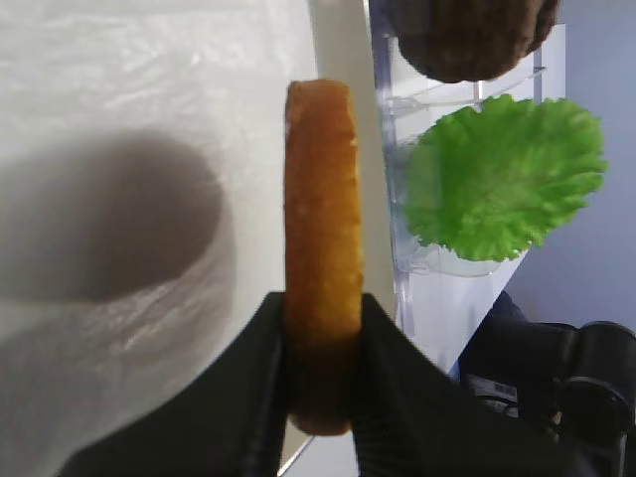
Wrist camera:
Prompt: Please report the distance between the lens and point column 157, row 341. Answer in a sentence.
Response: I'd say 0.168 metres.

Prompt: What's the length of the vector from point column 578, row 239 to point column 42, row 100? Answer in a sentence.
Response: My estimate is 1.319 metres.

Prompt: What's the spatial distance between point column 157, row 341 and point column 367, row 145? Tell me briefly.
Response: Looks like 0.130 metres.

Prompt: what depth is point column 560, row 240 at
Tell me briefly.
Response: About 1.257 metres.

